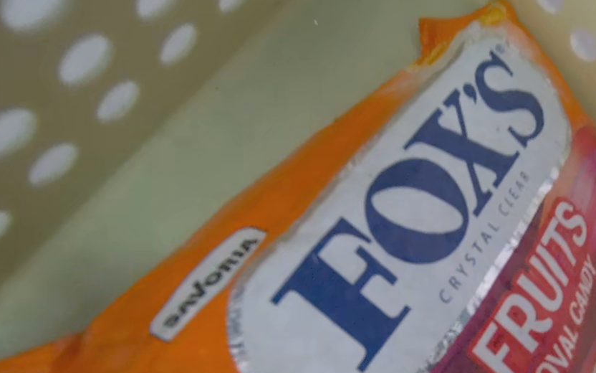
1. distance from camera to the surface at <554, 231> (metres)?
Around 0.107 metres
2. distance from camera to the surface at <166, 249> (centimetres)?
Around 12.4 centimetres
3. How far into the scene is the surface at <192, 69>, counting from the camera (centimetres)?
Around 12.4 centimetres
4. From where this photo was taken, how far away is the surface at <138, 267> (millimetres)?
Around 124 millimetres
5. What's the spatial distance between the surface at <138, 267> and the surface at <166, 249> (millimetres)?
Around 7 millimetres
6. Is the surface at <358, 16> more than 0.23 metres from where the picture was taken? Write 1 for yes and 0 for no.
0
